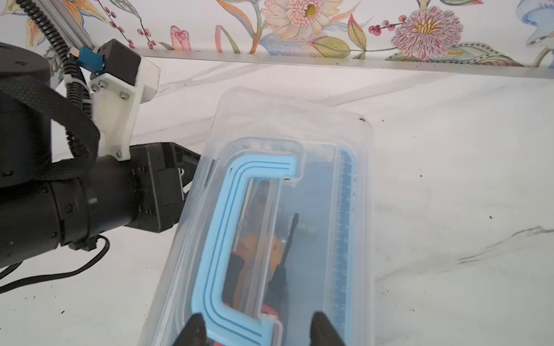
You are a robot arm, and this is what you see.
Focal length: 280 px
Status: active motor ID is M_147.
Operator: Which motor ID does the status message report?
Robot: M_147
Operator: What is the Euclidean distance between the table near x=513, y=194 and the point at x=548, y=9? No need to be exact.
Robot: It's about 235 mm.
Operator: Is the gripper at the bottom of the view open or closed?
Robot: The gripper is open.
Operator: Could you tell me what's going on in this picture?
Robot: A black robot arm reaches in beside a translucent plastic case with a blue handle, which lies on a white marbled surface in front of a floral-patterned backdrop.
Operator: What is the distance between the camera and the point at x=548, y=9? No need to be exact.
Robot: Somewhere near 383 mm.
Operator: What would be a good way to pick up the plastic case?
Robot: Grip it by its handle.
